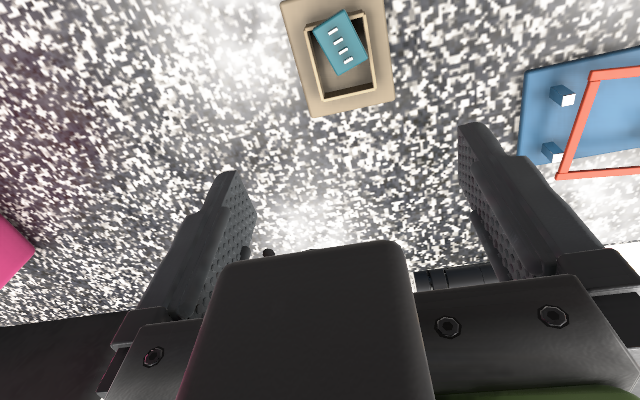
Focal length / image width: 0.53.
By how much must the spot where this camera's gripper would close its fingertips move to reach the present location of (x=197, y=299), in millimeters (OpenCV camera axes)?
(-49, 41, -53)

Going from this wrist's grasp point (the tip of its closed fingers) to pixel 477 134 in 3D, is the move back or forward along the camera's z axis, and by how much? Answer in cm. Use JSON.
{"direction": "back", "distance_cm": 2.7}

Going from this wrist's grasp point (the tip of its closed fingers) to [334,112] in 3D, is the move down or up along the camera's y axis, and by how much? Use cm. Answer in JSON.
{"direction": "up", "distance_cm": 7.0}

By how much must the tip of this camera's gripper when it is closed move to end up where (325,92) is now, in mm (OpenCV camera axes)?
(-7, -85, 157)

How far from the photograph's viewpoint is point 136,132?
35.4 centimetres

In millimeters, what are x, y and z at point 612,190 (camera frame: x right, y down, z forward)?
(313, -10, 375)

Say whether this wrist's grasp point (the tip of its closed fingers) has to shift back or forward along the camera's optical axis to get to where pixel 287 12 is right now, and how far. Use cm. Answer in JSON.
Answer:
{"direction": "forward", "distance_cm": 11.9}

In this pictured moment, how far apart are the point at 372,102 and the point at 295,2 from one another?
0.10 m

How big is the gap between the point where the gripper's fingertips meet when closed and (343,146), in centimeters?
20.3

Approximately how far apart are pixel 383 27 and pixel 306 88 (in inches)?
3.16

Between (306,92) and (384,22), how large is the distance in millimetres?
85

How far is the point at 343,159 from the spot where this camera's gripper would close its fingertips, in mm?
209

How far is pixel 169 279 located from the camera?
0.11m

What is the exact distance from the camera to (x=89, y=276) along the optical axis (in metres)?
0.49

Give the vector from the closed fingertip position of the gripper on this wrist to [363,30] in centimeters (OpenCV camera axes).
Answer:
(2.3, -12.5, 12.5)

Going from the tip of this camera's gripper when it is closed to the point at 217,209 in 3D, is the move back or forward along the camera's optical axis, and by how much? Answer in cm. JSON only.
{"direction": "back", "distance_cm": 2.3}

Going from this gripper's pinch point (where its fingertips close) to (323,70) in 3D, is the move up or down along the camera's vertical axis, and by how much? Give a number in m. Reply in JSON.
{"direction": "up", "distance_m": 0.100}

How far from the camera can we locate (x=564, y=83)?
0.30 m

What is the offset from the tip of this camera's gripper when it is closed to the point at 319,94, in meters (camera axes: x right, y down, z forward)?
(-0.013, -0.079, 0.143)

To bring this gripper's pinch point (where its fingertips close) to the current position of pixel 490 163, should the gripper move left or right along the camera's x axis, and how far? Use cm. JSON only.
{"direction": "right", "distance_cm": 4.4}
